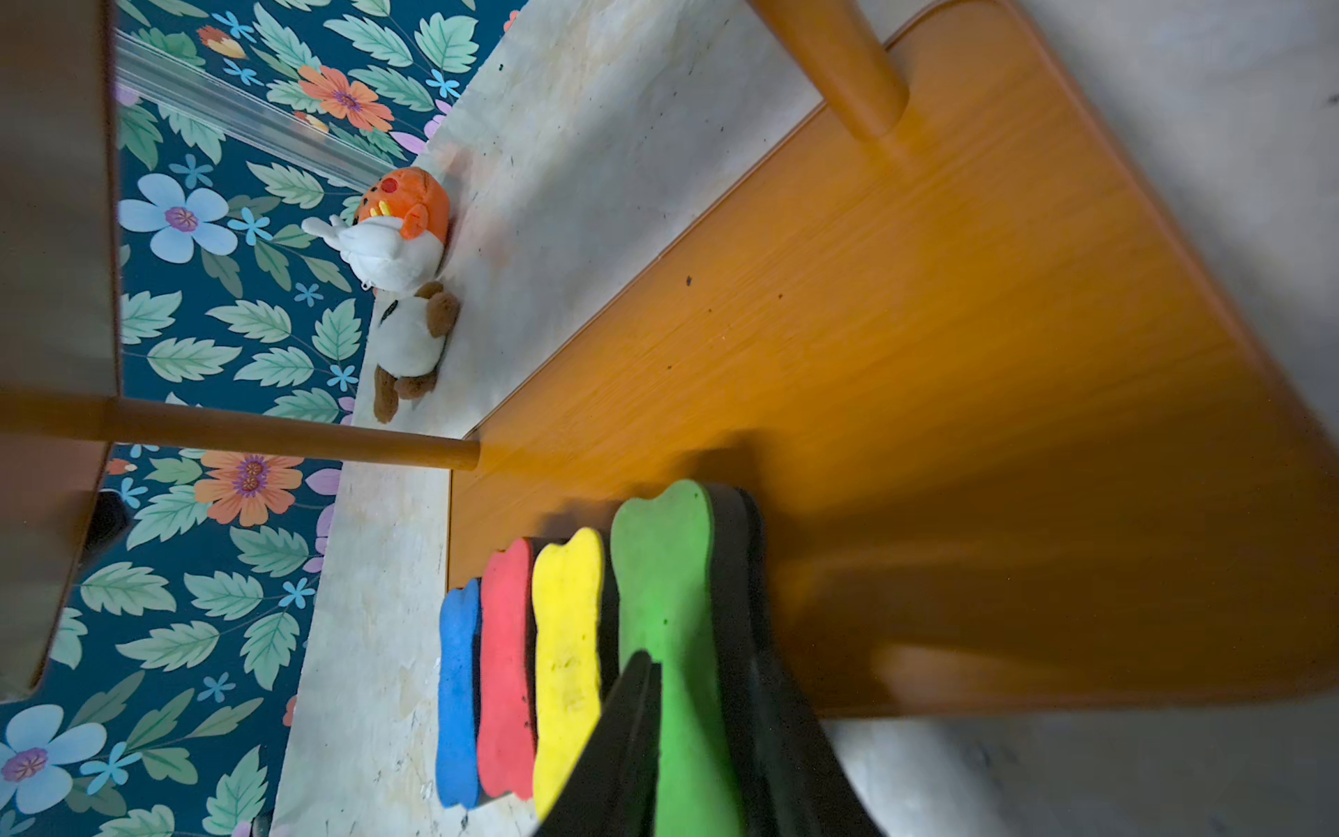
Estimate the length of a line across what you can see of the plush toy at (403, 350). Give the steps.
Real span ≈ 4.8 cm
Endpoints: (375, 341), (438, 361)
Span in pixels = √((438 - 375)² + (361 - 341)²) = 66 px
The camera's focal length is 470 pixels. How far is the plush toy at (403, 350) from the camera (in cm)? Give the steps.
Depth = focal length · real span / span in pixels = 470 · 4.8 / 66 = 34.2 cm
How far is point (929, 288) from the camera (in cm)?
10.3
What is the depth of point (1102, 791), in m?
0.08
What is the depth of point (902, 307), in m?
0.11
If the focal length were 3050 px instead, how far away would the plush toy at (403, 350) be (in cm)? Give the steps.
Depth = focal length · real span / span in pixels = 3050 · 4.8 / 66 = 221.8 cm
